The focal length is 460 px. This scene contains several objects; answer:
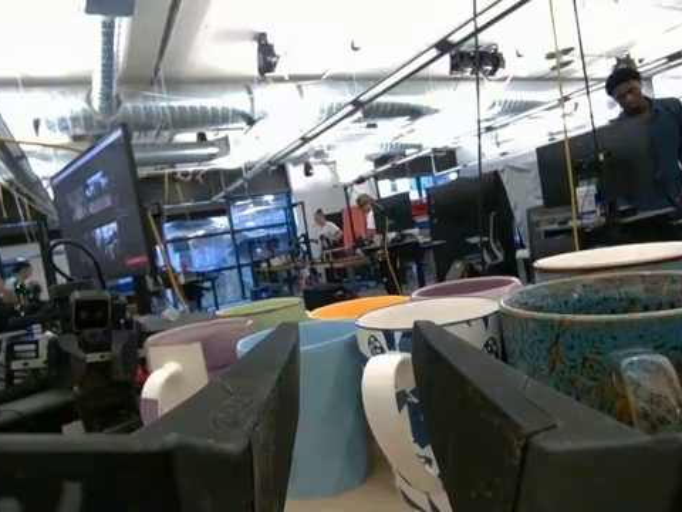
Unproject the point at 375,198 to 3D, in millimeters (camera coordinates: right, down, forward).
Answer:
(374, -626, 5058)

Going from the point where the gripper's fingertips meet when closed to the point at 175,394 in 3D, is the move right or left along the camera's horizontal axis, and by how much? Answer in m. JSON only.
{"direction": "left", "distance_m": 0.120}

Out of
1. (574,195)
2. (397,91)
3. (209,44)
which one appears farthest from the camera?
(397,91)

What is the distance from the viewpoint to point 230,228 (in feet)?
17.65

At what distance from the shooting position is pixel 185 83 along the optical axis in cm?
428.3

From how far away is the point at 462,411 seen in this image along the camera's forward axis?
8.0 centimetres

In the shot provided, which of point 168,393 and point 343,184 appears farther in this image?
point 343,184

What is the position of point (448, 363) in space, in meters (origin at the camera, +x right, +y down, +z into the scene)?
(0.019, 0.020, 0.085)

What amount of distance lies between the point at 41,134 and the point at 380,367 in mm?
4466

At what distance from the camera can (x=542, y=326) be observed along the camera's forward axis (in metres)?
0.20

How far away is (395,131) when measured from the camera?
18.803 ft

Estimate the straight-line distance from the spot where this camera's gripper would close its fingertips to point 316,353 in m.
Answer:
0.17

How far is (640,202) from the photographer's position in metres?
2.62

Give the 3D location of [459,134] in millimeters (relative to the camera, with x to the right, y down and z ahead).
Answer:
(1421, -1460, 5620)

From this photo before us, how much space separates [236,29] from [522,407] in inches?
164.93

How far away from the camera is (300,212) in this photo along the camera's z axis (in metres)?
5.53

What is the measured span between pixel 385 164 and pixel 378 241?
45.16 inches

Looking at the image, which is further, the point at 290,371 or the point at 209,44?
the point at 209,44

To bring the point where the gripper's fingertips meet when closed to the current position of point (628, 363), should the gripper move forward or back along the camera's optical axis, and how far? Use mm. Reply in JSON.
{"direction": "forward", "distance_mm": 63}

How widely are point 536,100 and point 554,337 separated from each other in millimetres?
5883

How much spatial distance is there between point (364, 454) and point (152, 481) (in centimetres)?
28.6

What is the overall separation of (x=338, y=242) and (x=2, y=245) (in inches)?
139.38

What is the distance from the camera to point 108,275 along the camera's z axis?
3.923ft

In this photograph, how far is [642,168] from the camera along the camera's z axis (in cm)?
258.8

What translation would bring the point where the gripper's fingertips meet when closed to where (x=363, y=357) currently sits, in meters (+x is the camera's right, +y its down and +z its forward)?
(0.008, 0.042, 0.170)

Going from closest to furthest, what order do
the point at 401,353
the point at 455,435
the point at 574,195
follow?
the point at 455,435 → the point at 401,353 → the point at 574,195

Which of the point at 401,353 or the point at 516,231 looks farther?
the point at 516,231
